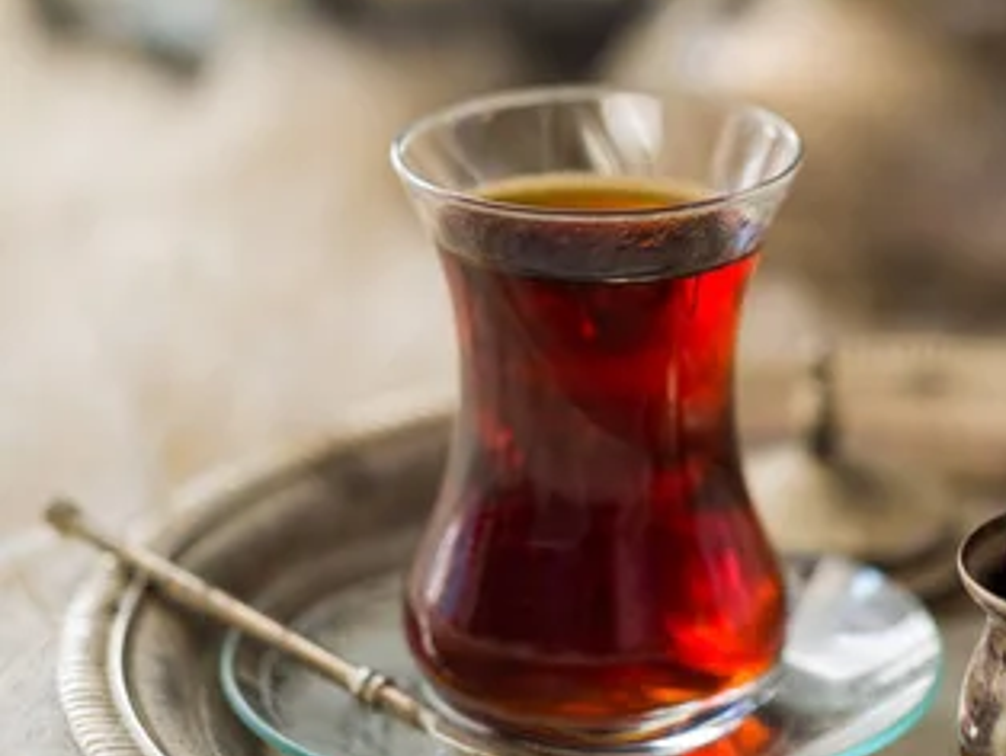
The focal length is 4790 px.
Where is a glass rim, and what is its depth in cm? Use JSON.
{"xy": [568, 100], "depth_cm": 75.6}
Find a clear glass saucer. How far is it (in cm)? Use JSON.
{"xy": [764, 754], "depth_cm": 70.4}
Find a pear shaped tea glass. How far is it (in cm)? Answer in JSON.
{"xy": [594, 414], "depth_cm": 70.9}
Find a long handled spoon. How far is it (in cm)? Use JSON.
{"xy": [334, 667], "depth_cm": 71.9}
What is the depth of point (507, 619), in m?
0.71
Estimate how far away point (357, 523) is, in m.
0.79
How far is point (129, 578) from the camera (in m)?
0.75
